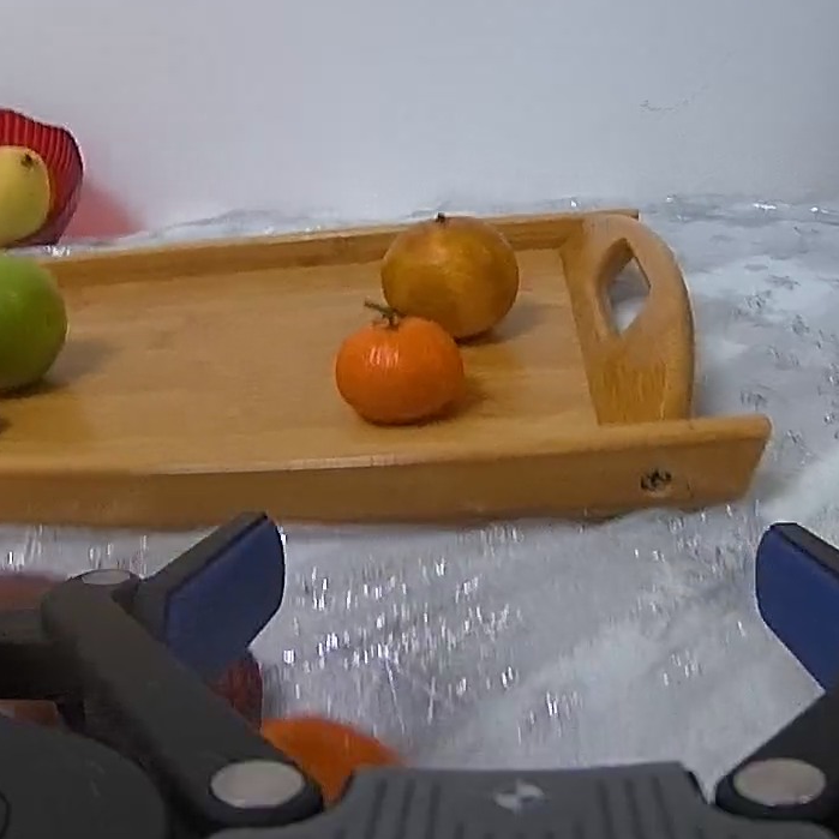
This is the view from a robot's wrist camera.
(1) The small orange fruit near (x=396, y=372) — depth in centimeters? No need to be exact. Tell me briefly.
Solution: Somewhere near 28 centimetres.
(2) Before the grasp: does the small orange fruit near (x=396, y=372) fit within a 2 centimetres grip aperture?
Solution: No
(3) What's the depth of the wooden tray near (x=189, y=405) in this frame in centimeters? No need to be exact. Tell me briefly.
Solution: About 32 centimetres from the camera.
